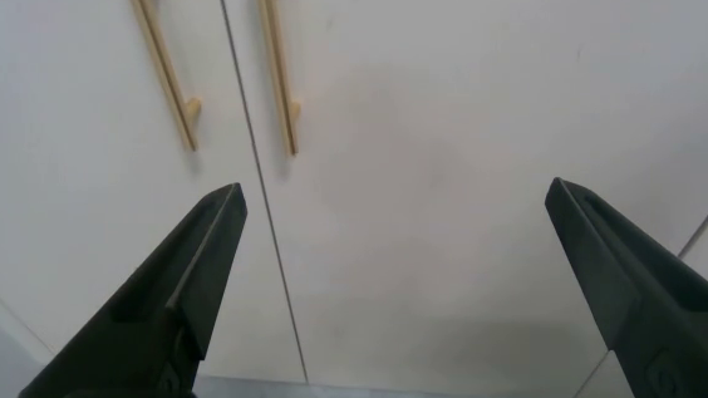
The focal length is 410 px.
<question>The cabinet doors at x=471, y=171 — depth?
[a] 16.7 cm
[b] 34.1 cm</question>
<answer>b</answer>
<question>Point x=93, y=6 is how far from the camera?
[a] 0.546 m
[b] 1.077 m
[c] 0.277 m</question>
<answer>c</answer>
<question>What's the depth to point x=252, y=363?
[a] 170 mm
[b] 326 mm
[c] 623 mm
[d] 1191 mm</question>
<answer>c</answer>
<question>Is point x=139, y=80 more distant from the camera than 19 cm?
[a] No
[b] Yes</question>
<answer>b</answer>
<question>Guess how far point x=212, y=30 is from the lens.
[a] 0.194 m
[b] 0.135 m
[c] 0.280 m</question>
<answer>c</answer>
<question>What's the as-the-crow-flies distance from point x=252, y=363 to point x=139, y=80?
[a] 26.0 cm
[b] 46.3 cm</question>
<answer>b</answer>
